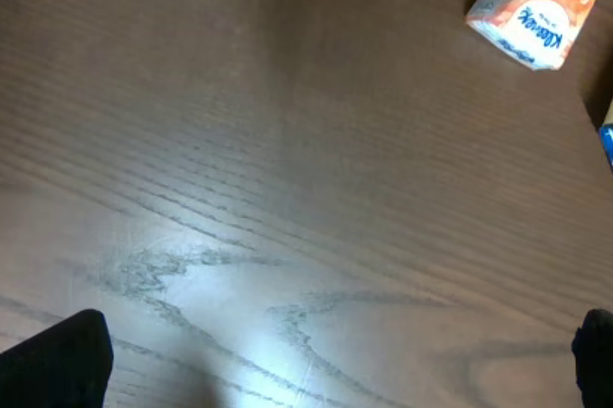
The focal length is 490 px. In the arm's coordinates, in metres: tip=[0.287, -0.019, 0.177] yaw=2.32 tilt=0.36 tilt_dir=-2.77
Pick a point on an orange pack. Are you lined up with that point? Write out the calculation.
Orange pack: at (530, 11)
Going straight down, the gripper lands at: (290, 187)
Gap right in the image: about 0.120 m
Gap up in the image: about 0.095 m
Image right, in the arm's axes = (cos(yaw), sin(yaw)) = (cos(2.32), sin(2.32)) = (-0.681, 0.732)
Image up, in the arm's axes = (-sin(yaw), cos(yaw)) = (-0.732, -0.681)
Move = gap right * image right + gap up * image up = 0.120 * (-0.681, 0.732) + 0.095 * (-0.732, -0.681) = (-0.151, 0.023) m
New position = tip + move = (0.287, -0.019) + (-0.151, 0.023) = (0.136, 0.004) m
Length of the move = sqrt((-0.151)^2 + 0.023^2) = 0.153 m
Lined up (within 0.02 m)? 0.153 >= 0.02, so no
